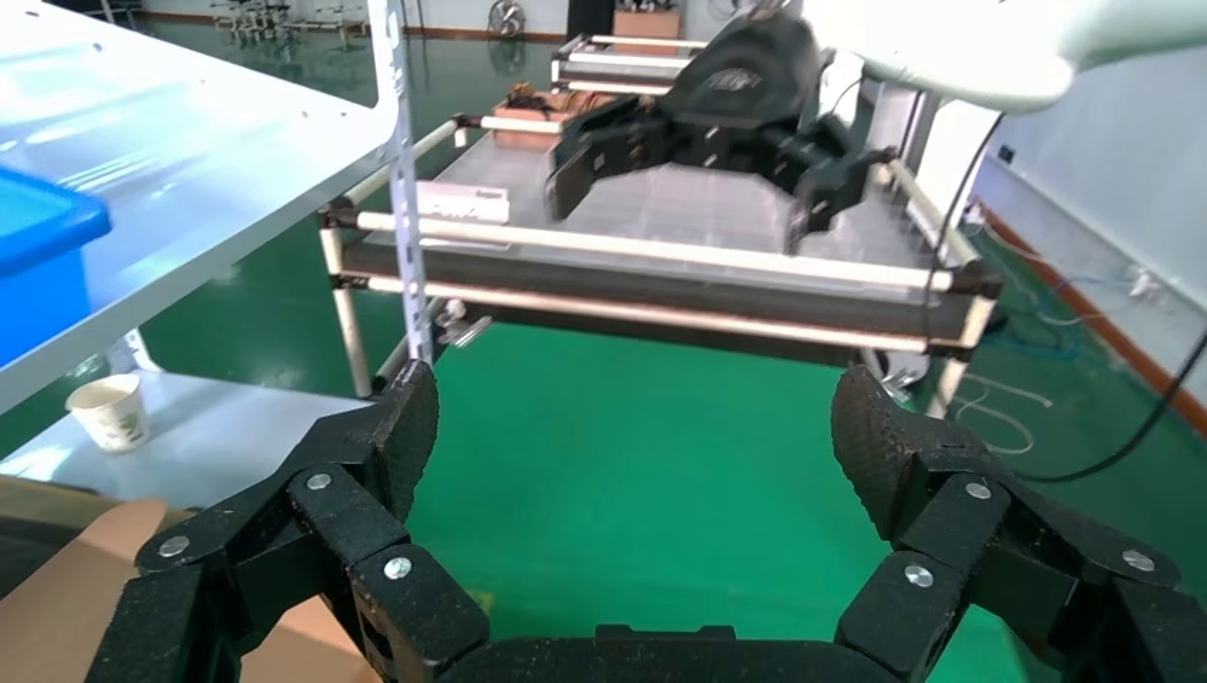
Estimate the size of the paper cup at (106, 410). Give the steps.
Real span ≈ 9.3 cm
Edges: (100, 381), (115, 452)
Span in pixels = √((115 − 100)² + (452 − 381)²) = 73 px
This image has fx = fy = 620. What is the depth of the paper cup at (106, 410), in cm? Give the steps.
Distance = focal length × real span / span in pixels = 620 × 9.3 / 73 = 79.0 cm
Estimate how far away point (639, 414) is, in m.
0.72
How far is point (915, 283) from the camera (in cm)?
86.0
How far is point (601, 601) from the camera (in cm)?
51.8
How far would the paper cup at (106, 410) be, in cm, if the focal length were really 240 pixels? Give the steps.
Distance = focal length × real span / span in pixels = 240 × 9.3 / 73 = 30.6 cm
